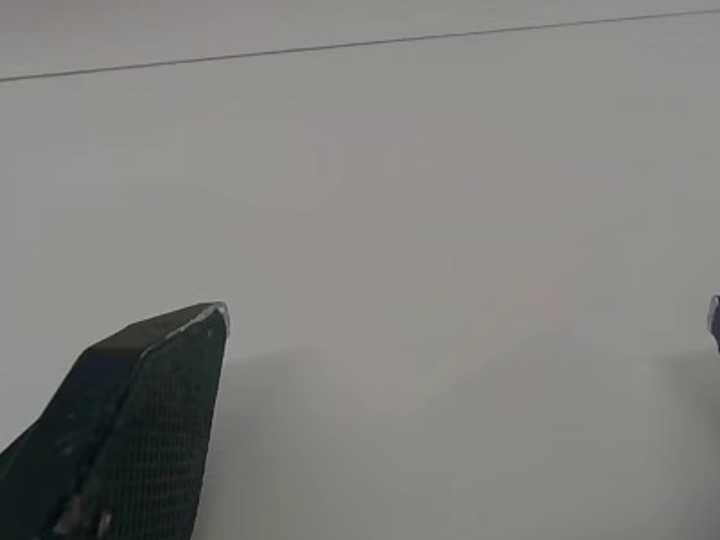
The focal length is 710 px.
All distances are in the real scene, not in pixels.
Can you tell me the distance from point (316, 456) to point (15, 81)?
0.14m

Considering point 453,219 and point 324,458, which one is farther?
point 453,219

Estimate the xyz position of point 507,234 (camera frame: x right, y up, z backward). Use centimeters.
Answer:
(2.8, 0.7, -13.2)

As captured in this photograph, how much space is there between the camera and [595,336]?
112mm

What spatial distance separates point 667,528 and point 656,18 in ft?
0.54

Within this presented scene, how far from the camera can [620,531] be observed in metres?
0.09

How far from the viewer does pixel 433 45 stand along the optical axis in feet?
0.63

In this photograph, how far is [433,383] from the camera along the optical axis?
10.7cm

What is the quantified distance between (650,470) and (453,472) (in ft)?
0.09

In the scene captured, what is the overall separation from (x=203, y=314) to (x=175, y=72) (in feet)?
0.35

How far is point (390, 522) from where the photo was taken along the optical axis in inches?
3.53

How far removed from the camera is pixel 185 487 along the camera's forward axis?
8.3 centimetres

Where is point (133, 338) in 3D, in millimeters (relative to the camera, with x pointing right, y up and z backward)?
(-25, -8, -82)

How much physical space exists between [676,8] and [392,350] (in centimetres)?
16.1

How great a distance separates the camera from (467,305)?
0.12 metres

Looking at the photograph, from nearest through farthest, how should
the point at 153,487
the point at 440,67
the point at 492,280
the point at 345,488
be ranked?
the point at 153,487
the point at 345,488
the point at 492,280
the point at 440,67

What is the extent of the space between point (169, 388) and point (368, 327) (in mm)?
42

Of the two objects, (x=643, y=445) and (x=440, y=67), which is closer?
(x=643, y=445)

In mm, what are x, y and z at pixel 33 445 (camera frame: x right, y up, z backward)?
(-30, -16, -67)

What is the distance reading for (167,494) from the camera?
7.7cm

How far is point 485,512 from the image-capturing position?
0.298 ft

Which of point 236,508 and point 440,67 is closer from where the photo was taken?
point 236,508

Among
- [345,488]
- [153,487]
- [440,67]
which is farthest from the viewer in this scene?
[440,67]
